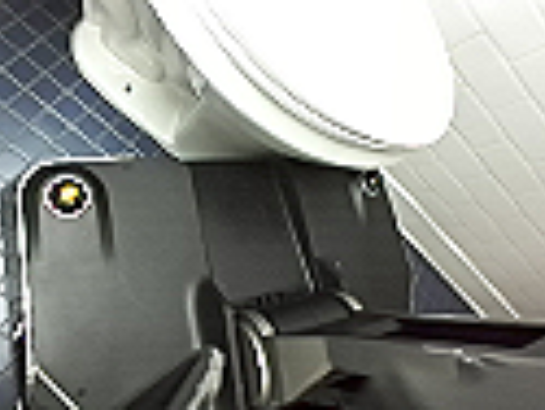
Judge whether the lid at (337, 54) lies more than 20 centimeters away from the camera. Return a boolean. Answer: true
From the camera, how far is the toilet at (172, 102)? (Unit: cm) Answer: 86 centimeters
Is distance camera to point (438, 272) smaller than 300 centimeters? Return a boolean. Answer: true
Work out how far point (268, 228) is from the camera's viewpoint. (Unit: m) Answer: 0.66 meters
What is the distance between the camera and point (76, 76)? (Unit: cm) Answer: 81 centimeters
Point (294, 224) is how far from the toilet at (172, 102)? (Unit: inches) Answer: 16 inches
